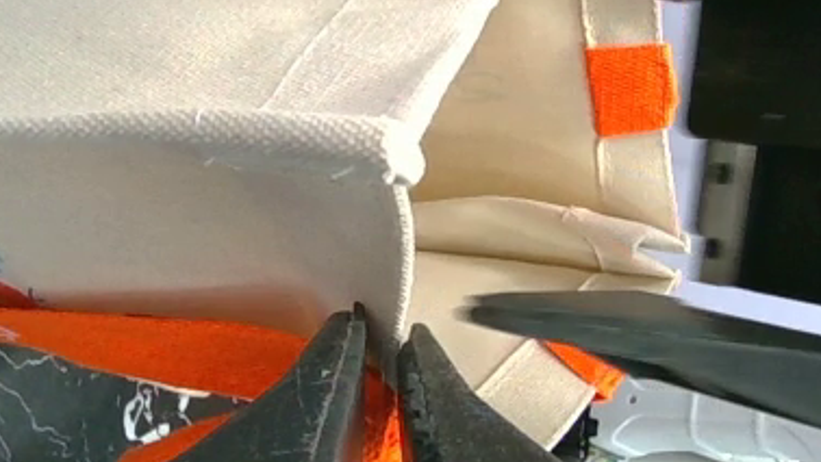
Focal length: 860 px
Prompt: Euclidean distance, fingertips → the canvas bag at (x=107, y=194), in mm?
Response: 51 millimeters

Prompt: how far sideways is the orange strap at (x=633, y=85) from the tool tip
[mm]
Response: right 94 millimeters

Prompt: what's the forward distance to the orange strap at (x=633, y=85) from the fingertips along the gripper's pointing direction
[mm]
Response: 170 millimeters

